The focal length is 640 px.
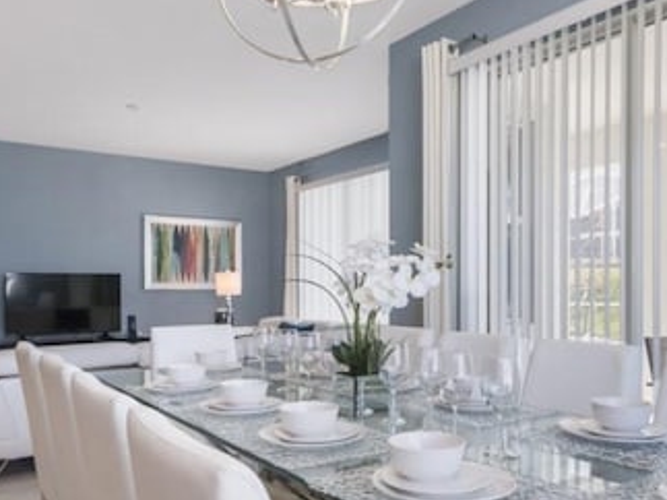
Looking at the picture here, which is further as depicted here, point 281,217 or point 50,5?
point 281,217

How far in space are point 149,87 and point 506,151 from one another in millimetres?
2967

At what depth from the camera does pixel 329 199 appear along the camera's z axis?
736 cm

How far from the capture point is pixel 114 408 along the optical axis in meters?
1.01

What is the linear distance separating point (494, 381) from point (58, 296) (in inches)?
244

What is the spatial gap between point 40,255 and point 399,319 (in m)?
4.49

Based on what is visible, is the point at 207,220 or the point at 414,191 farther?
the point at 207,220

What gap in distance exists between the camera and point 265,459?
4.46ft

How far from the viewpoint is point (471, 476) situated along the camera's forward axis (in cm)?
118

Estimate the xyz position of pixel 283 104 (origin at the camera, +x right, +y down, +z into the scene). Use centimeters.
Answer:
(-41, -120, 555)

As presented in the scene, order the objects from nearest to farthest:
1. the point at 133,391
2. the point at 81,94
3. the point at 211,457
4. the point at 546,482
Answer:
the point at 211,457 < the point at 546,482 < the point at 133,391 < the point at 81,94

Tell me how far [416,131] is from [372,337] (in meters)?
2.51

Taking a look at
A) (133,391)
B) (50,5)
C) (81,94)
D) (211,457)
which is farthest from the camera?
(81,94)

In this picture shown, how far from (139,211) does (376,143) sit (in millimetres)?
2920

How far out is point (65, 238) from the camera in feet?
23.4

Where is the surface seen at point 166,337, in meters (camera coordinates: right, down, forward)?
(-0.79, 0.42, 3.00)

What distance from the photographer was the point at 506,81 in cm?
342

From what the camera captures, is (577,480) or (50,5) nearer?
(577,480)

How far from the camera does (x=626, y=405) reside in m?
1.50

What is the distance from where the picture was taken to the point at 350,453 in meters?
1.40

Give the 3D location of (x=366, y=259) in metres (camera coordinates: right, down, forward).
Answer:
(0.09, 0.03, 1.72)

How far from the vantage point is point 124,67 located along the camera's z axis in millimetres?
4670

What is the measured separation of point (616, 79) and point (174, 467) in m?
2.81
